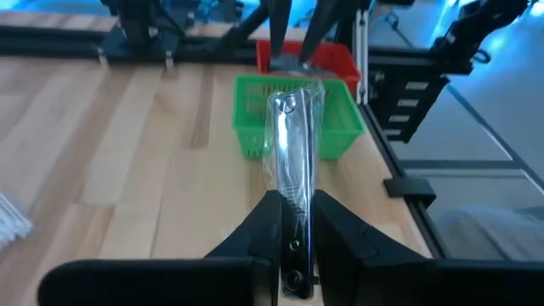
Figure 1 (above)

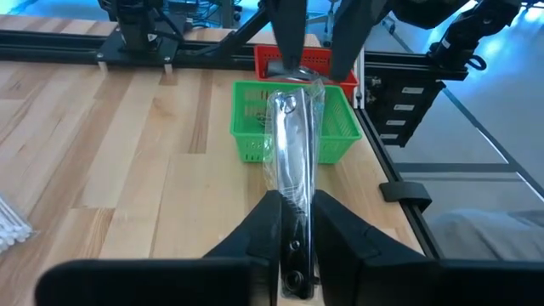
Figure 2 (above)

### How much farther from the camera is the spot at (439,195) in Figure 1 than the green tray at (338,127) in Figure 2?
106.5 centimetres

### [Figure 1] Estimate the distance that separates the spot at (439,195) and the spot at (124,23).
154.9 centimetres

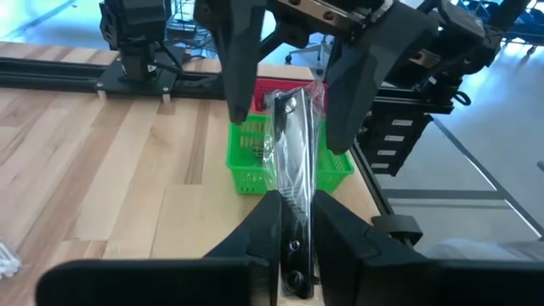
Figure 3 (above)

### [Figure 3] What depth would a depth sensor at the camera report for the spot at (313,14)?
14.7 centimetres

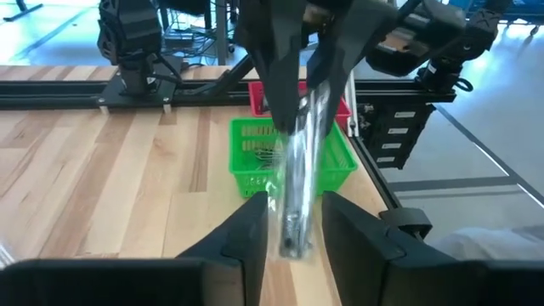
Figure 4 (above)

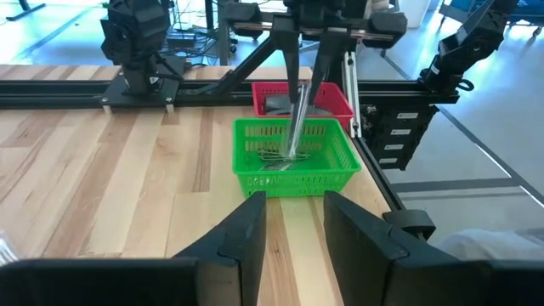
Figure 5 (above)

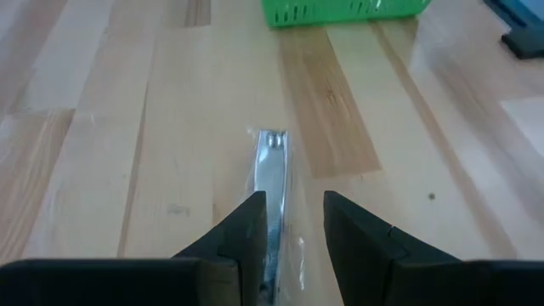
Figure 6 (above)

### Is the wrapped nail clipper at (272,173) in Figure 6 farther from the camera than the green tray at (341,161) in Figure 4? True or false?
false

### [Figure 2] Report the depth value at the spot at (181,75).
47.9 centimetres

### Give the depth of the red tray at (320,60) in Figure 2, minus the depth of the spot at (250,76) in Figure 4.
-10.2 centimetres

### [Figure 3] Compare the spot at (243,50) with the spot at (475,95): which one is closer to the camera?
the spot at (243,50)

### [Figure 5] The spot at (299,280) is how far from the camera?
27.7 centimetres

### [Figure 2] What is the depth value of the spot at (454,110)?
208.9 centimetres

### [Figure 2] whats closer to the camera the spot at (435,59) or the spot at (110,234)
the spot at (110,234)

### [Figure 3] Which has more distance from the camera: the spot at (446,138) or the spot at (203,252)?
the spot at (446,138)

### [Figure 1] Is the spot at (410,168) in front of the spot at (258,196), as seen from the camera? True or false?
false

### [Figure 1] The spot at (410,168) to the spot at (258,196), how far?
148.3 centimetres

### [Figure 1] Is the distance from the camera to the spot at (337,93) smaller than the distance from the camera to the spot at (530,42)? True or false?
true

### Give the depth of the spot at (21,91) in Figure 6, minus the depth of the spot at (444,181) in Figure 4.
-145.2 centimetres

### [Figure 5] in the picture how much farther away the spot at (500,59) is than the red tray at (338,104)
291.9 centimetres

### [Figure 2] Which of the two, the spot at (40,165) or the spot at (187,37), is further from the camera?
the spot at (187,37)

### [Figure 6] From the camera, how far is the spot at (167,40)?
21.5 centimetres

